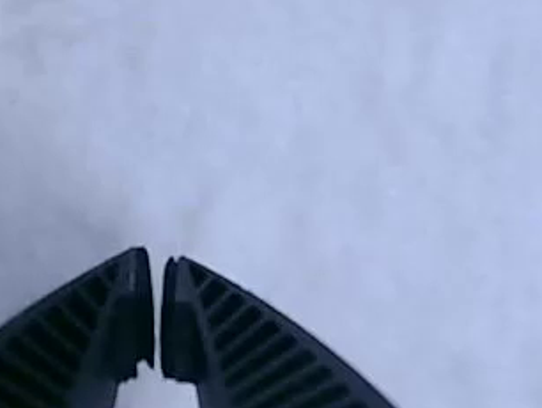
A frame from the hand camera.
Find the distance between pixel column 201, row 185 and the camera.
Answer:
Approximately 0.141 m.
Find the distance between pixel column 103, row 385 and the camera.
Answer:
Approximately 0.105 m.
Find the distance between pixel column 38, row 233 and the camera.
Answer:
Approximately 0.133 m.
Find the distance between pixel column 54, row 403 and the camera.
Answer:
Approximately 0.095 m.
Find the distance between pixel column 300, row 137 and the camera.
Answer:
Approximately 0.145 m.
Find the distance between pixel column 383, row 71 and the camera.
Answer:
Approximately 0.150 m.
